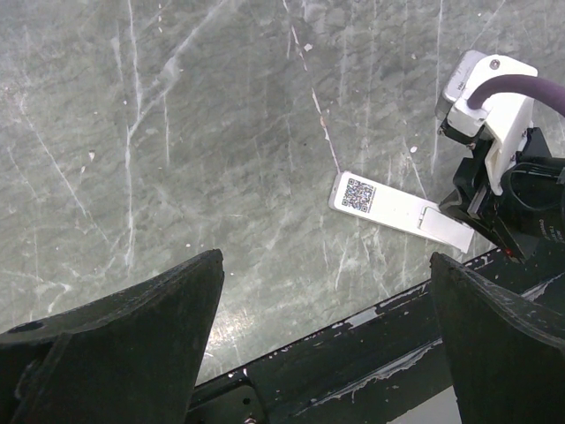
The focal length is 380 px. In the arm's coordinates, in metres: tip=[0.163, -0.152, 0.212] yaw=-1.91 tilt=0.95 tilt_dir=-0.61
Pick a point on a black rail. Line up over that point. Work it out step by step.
Black rail: at (365, 354)
Going straight down, the gripper lands at: (255, 236)
Gap right in the picture ≈ 0.108 m
Gap up in the picture ≈ -0.118 m
Picture right, in the arm's axes = (cos(yaw), sin(yaw)) = (cos(-1.91), sin(-1.91)) = (-0.333, -0.943)
Picture up, in the arm's axes = (-sin(yaw), cos(yaw)) = (0.943, -0.333)
Move = gap right × picture right + gap up × picture up = 0.108 × (-0.333, -0.943) + (-0.118) × (0.943, -0.333) = (-0.147, -0.063) m
New position = tip + move = (0.163, -0.152) + (-0.147, -0.063) = (0.016, -0.215) m
Length of the move = √((-0.147)² + (-0.063)²) = 0.160 m
Lined up before moving (within 0.02 m)? 0.160 ≥ 0.02, so no
